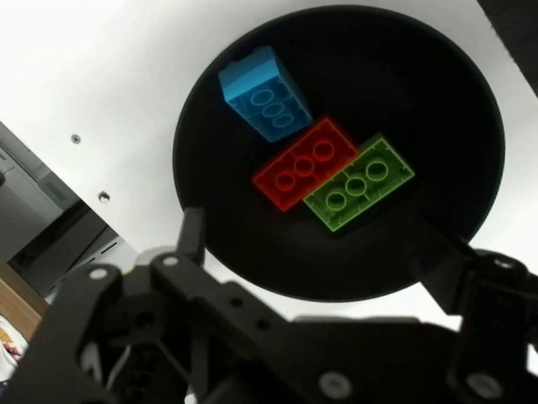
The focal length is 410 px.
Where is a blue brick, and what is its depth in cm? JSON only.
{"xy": [263, 94], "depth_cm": 22.7}
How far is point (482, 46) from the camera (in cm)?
23.8
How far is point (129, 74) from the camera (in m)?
0.285
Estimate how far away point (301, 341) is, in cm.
7.7
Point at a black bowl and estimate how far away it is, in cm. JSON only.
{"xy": [382, 73], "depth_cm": 24.1}
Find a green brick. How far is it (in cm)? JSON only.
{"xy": [375, 174], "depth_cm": 25.8}
